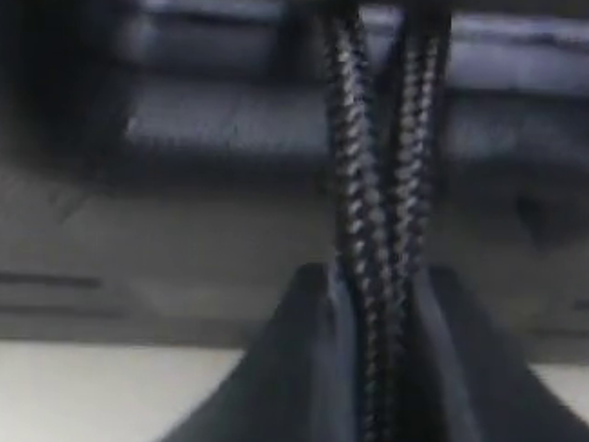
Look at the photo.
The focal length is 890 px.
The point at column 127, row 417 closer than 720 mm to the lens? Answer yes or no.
Yes
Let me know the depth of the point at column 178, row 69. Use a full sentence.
The range from the camera to the point at column 178, row 69 is 140 mm.
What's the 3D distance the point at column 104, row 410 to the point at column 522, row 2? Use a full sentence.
A straight line from the point at column 104, row 410 to the point at column 522, row 2 would be 222 mm long.
